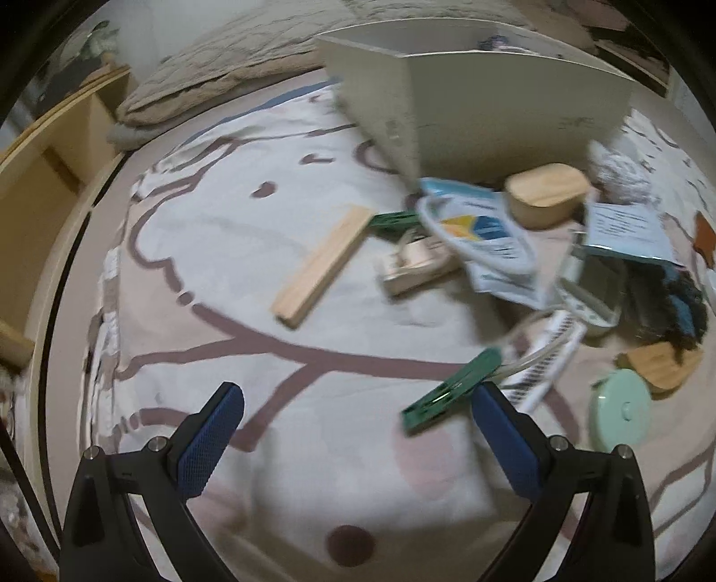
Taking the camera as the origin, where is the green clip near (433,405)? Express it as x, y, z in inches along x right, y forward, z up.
[1.4, 4.5, -1.7]
